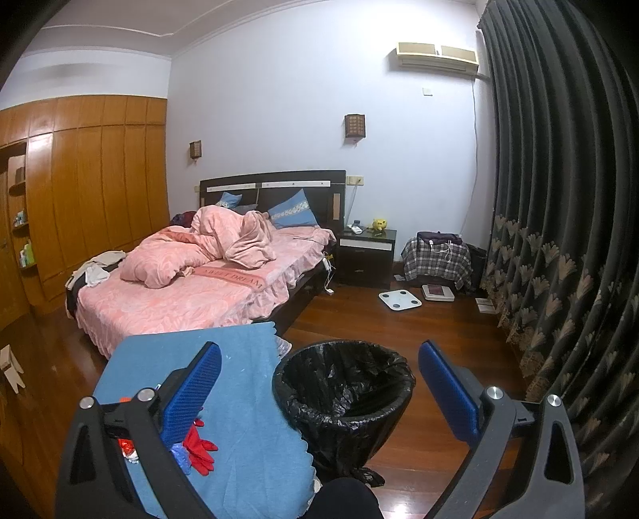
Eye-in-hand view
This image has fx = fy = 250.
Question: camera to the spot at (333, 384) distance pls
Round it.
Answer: 69 centimetres.

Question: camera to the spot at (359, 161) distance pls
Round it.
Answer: 223 centimetres.

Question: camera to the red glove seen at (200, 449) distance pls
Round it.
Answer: 35 centimetres.

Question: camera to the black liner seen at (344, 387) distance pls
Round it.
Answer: 70 centimetres.

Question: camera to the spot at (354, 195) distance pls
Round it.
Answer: 236 centimetres.

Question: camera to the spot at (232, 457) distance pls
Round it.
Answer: 36 centimetres.

